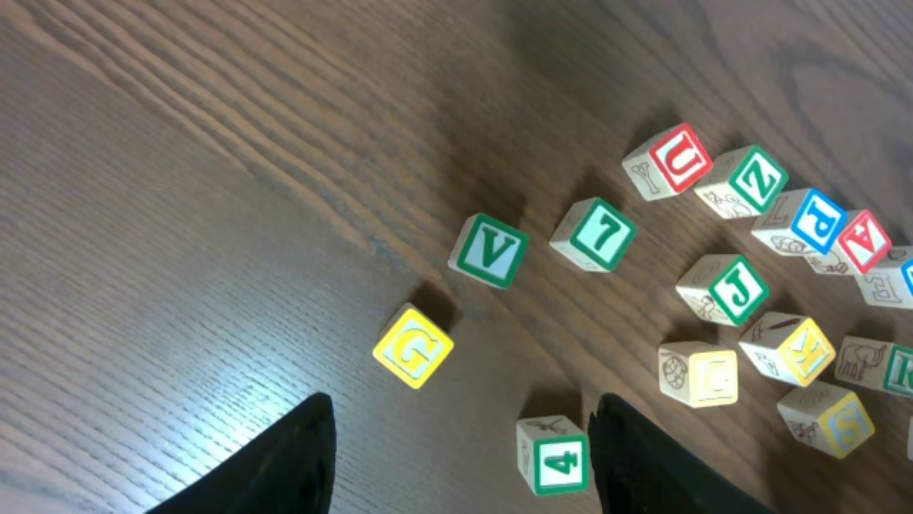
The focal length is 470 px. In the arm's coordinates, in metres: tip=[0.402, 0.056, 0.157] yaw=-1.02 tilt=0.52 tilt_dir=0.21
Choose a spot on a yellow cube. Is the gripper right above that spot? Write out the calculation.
Yellow cube: pixel (414, 349)
Where the gripper would land: (405, 333)
Error right in the picture ≈ 0.005 m
Error up in the picture ≈ -0.008 m
Picture right, in the arm's axes = (cos(yaw), sin(yaw)) = (cos(-1.02), sin(-1.02)) = (0.523, -0.852)
Picture up, in the arm's axes = (-sin(yaw), cos(yaw)) = (0.852, 0.523)
Move = error right × picture right + error up × picture up = 0.005 × (0.523, -0.852) + (-0.008) × (0.852, 0.523) = (-0.004, -0.008) m
New position = tip + move = (0.402, 0.056) + (-0.004, -0.008) = (0.398, 0.048) m
Length of the move = √((-0.004)² + (-0.008)²) = 0.009 m
Lined up (within 0.02 m)? 0.009 < 0.02, so yes
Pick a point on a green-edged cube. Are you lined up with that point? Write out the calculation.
Green-edged cube: pixel (594, 234)
Where the gripper would land: (405, 333)
Error right in the picture ≈ 0.098 m
Error up in the picture ≈ 0.050 m
Picture right, in the arm's axes = (cos(yaw), sin(yaw)) = (cos(-1.02), sin(-1.02)) = (0.523, -0.852)
Picture up, in the arm's axes = (-sin(yaw), cos(yaw)) = (0.852, 0.523)
Move = error right × picture right + error up × picture up = 0.098 × (0.523, -0.852) + 0.050 × (0.852, 0.523) = (0.094, -0.057) m
New position = tip + move = (0.402, 0.056) + (0.094, -0.057) = (0.496, -0.001) m
Length of the move = √(0.094² + (-0.057)²) = 0.110 m
Lined up (within 0.02 m)? 0.110 ≥ 0.02, so no
